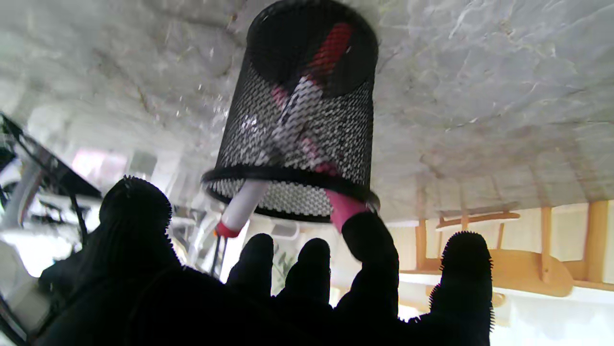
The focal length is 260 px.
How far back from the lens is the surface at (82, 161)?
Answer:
49.8 cm
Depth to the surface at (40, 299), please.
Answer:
21.7 cm
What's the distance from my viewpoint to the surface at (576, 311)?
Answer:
29.3 cm
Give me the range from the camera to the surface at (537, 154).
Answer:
23.9 cm
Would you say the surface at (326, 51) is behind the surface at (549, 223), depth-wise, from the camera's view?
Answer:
no
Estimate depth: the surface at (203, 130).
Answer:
29.8 cm
